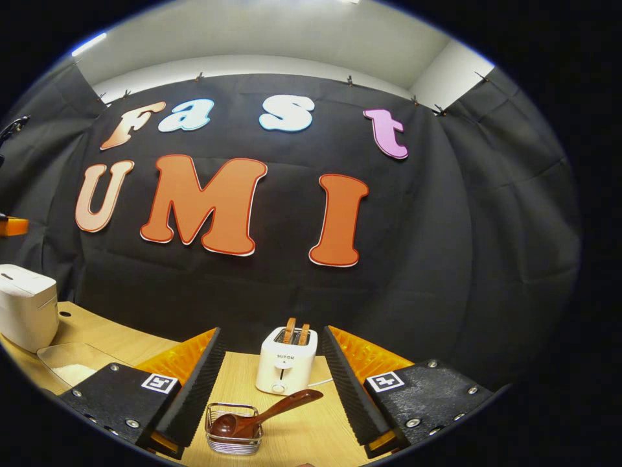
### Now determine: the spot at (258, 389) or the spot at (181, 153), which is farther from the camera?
spot at (181, 153)

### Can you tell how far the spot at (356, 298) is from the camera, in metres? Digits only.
0.615

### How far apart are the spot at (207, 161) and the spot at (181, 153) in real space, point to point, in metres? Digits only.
0.113

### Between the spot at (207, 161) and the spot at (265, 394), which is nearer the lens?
spot at (265, 394)

